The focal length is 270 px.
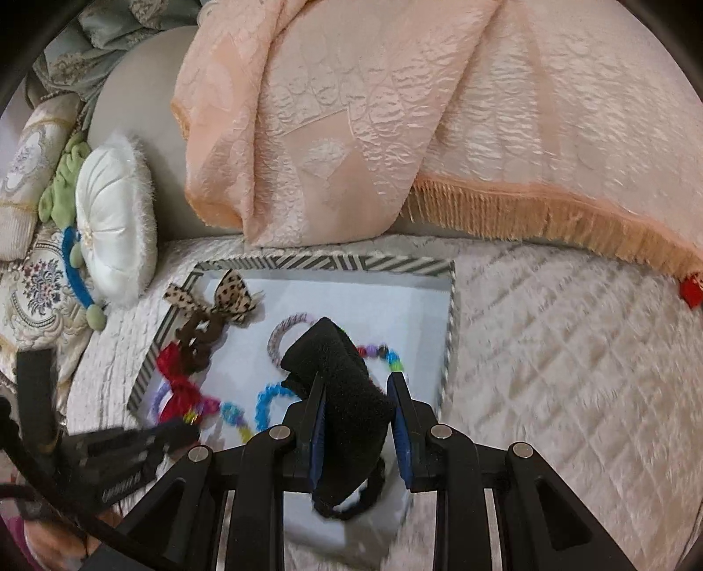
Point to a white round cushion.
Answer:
(114, 224)

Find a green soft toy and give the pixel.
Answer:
(65,185)

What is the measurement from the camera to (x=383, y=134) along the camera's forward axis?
0.575 feet

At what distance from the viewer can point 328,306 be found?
10.16 inches

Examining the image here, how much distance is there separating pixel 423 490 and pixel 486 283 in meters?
0.200

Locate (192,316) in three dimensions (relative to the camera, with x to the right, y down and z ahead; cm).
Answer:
(-18.9, 0.6, 27.9)

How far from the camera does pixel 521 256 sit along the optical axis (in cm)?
22.4

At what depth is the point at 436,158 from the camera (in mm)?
182

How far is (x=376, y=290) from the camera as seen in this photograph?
0.823 feet

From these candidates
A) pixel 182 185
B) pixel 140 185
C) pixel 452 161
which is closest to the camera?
pixel 452 161

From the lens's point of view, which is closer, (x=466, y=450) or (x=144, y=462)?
(x=466, y=450)

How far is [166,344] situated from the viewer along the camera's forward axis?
291mm

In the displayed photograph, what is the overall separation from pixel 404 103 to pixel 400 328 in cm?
17.8

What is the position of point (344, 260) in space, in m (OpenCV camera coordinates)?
(-0.009, -0.046, 0.243)

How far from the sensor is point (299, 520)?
158mm

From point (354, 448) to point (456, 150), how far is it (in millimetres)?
206

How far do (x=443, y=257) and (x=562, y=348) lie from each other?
0.142 metres

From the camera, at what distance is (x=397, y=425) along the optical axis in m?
0.095

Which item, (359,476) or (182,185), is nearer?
(359,476)
